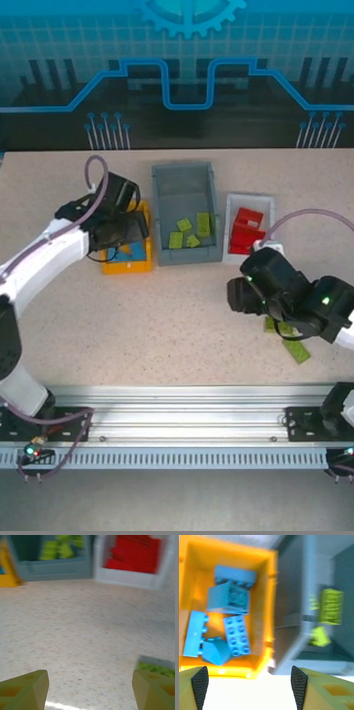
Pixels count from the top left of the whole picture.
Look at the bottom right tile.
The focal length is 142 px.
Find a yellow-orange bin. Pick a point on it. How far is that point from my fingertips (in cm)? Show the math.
Where the fingertips would meet: pixel (249, 674), depth: about 9.3 cm
Yellow-orange bin: pixel (264, 608), depth: about 18.3 cm
Ahead = object depth - fingertip depth = 18.3 - 9.3 = 9.0 cm
Right of the fingertips: about 2.0 cm
Down from the fingertips: about -5.3 cm
Straight-line distance = sqrt(ahead^2 + right^2 + down^2) = sqrt(9.0^2 + 2.0^2 + (-5.3)^2) = 10.6 cm
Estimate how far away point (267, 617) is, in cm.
17.7
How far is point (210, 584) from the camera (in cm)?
23.8
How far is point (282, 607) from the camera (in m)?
0.20
